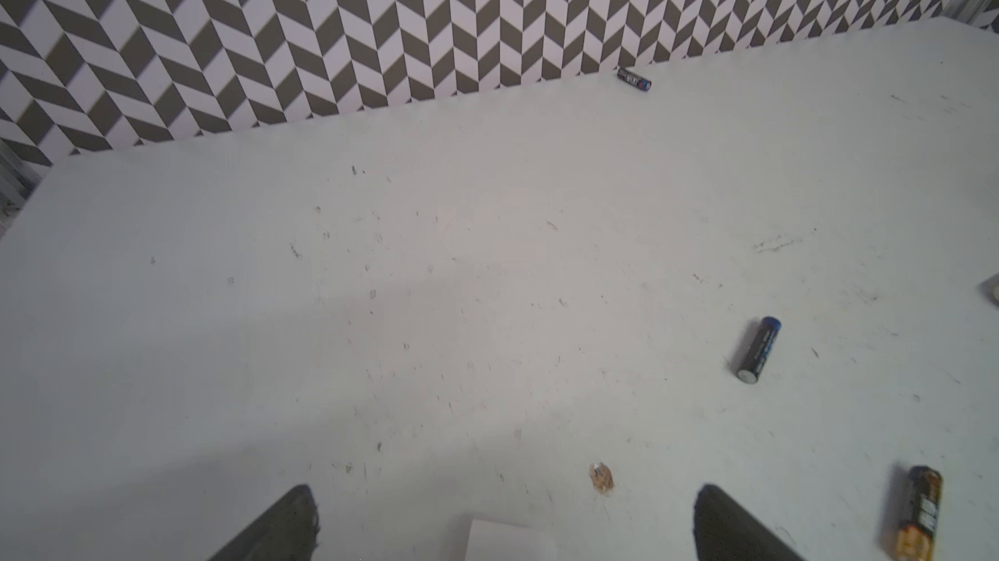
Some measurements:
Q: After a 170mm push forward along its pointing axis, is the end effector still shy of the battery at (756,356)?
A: No.
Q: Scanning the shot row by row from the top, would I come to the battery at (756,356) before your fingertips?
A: Yes.
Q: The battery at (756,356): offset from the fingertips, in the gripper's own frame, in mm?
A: Right by 140mm, down by 35mm, forward by 107mm.
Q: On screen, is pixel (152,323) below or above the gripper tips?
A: Above.
